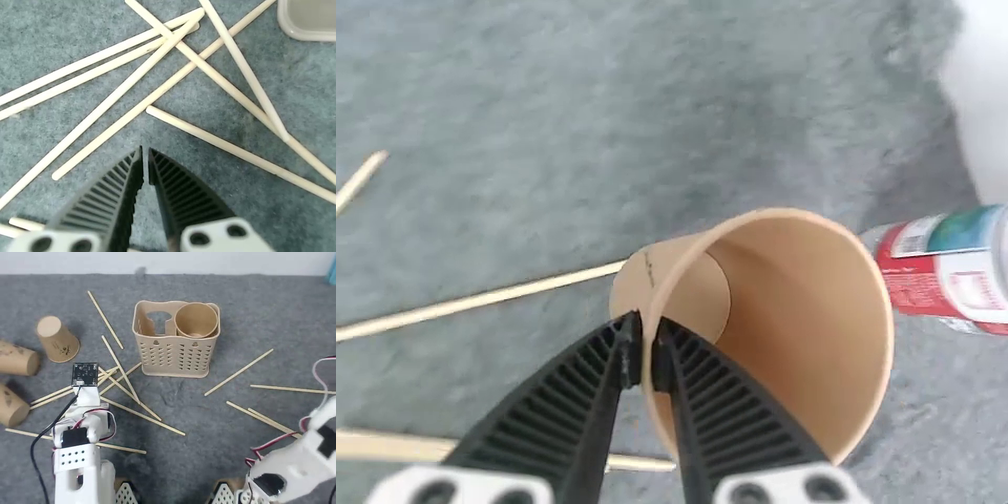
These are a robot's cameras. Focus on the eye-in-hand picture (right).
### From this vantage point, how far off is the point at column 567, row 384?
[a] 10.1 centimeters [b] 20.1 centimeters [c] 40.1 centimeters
a

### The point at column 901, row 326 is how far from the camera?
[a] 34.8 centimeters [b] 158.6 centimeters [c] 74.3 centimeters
a

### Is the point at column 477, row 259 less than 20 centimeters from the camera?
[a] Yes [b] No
b

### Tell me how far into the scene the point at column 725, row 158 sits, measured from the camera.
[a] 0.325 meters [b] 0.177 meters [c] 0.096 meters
a

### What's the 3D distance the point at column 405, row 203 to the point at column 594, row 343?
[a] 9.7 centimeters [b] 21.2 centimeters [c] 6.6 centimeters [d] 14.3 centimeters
b

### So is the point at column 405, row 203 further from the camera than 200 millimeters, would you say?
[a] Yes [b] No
a

